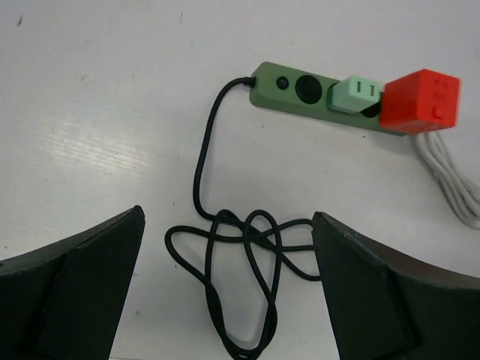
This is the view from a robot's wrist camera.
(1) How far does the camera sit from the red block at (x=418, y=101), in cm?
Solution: 32.9cm
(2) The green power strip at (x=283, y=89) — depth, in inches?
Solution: 13.7in
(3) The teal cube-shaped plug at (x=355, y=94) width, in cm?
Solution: 5.3cm
